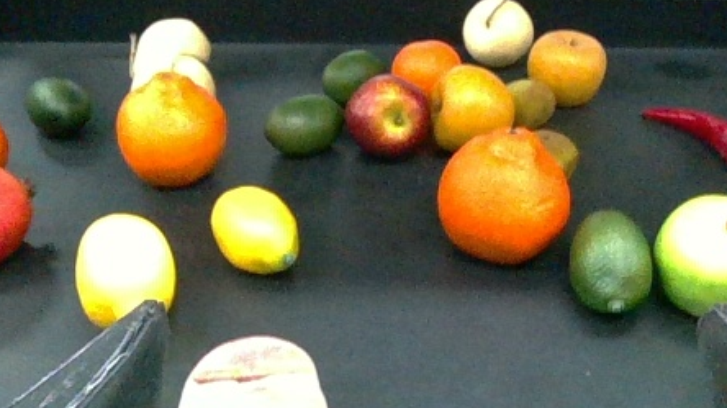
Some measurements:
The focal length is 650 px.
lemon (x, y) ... (x=256, y=226)
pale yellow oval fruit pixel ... (x=125, y=267)
